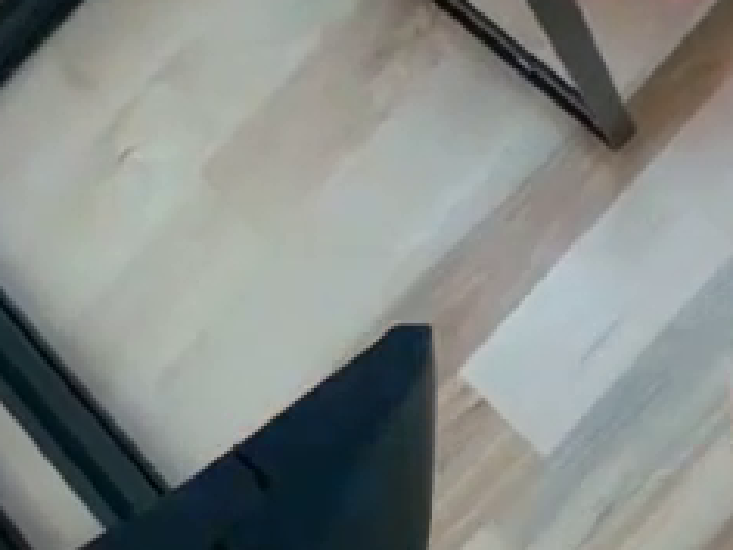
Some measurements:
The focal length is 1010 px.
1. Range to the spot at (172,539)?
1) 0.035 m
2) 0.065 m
2
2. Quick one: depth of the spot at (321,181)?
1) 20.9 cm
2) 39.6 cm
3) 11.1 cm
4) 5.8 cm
2
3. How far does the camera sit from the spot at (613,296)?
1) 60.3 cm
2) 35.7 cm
2
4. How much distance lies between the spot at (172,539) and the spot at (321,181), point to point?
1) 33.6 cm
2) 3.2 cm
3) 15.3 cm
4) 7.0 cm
1
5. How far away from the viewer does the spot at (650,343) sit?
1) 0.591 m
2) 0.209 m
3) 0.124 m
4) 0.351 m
4
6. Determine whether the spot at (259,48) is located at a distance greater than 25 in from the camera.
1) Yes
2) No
2
